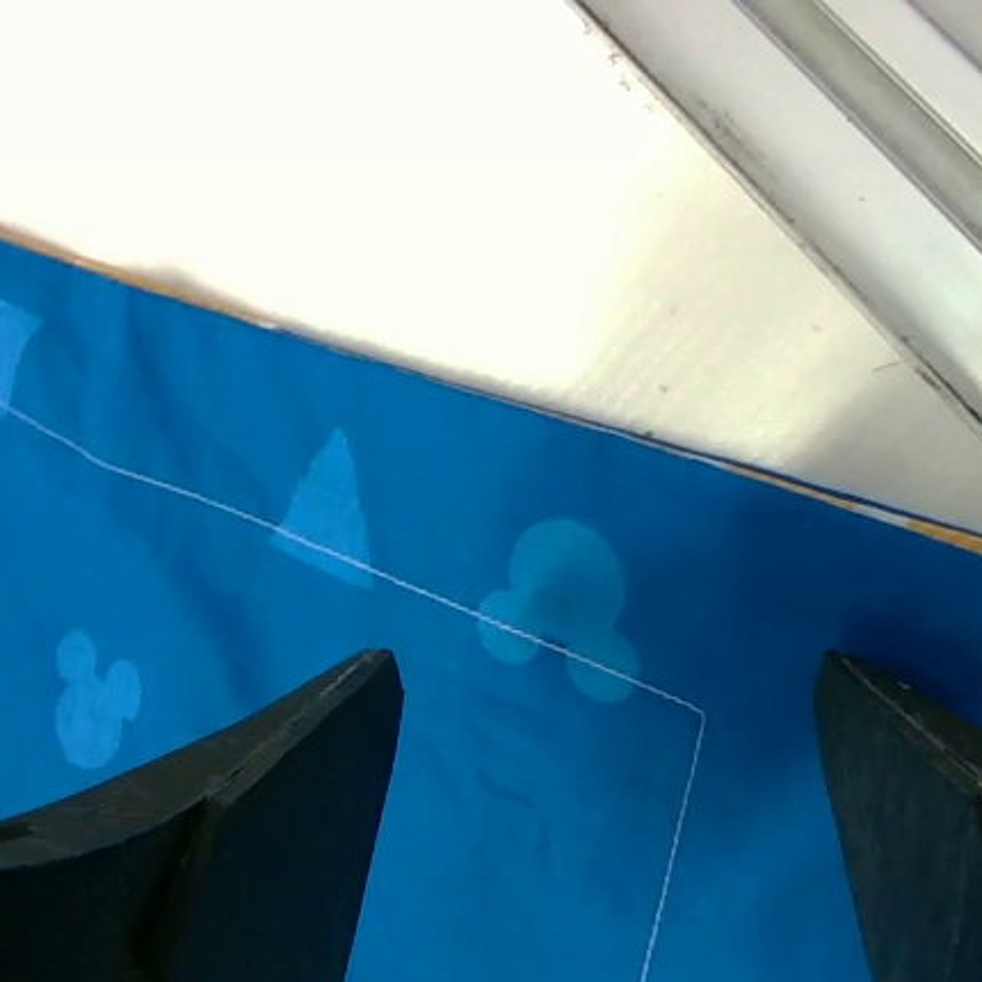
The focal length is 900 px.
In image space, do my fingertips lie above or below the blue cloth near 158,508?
below

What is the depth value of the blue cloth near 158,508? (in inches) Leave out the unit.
8.8

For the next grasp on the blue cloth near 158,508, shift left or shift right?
left

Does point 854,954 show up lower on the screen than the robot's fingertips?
yes

